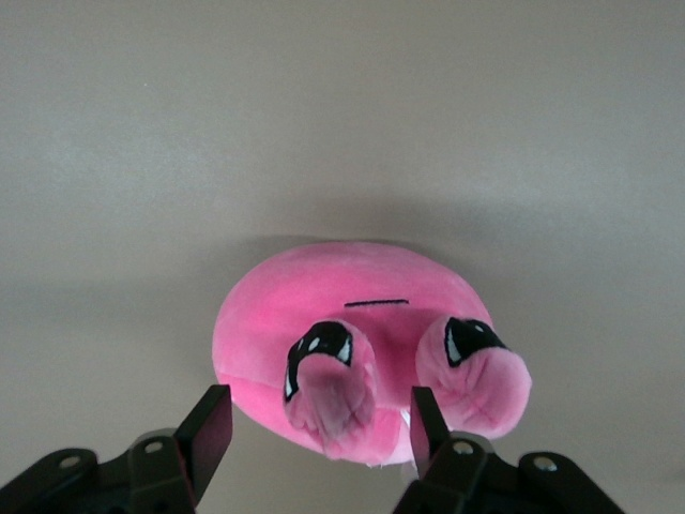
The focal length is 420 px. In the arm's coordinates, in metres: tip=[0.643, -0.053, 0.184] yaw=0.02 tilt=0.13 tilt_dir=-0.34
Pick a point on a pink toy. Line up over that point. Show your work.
Pink toy: at (329, 331)
Spot straight below the gripper: (318, 404)
Gap right in the picture ≈ 0.007 m
Gap up in the picture ≈ 0.026 m
Picture right, in the arm's axes = (cos(yaw), sin(yaw)) = (cos(0.02), sin(0.02)) = (1.000, 0.020)
Picture up, in the arm's axes = (-sin(yaw), cos(yaw)) = (-0.020, 1.000)
Move = gap right × picture right + gap up × picture up = 0.007 × (1.000, 0.020) + 0.026 × (-0.020, 1.000) = (0.006, 0.026) m
Goal = tip + move = (0.643, -0.053) + (0.006, 0.026) = (0.649, -0.027) m
Distance to move = √(0.006² + 0.026²) = 0.027 m
Lined up before the move (within 0.02 m)? 0.027 ≥ 0.02, so no
